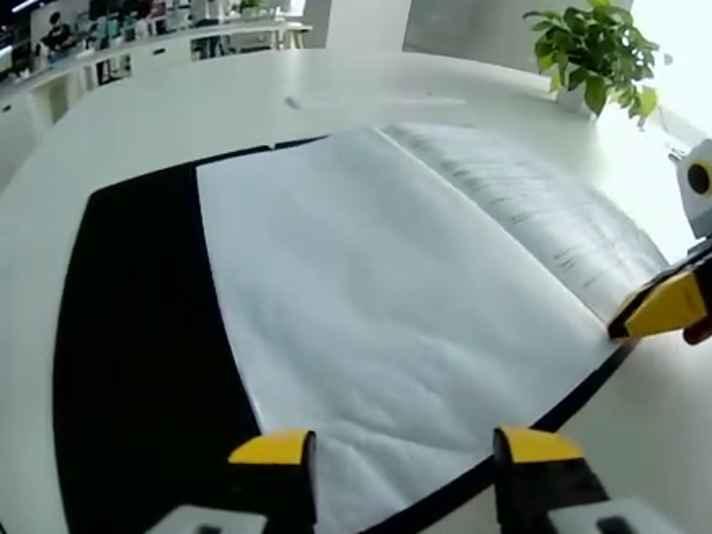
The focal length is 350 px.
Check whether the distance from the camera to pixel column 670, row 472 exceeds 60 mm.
yes
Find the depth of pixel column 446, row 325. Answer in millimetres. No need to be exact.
166 mm
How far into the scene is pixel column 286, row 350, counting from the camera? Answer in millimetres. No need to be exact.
154 mm
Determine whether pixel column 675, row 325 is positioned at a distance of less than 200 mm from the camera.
yes
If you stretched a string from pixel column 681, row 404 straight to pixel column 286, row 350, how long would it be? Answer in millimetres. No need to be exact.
238 mm
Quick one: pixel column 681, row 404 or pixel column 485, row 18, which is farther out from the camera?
pixel column 485, row 18
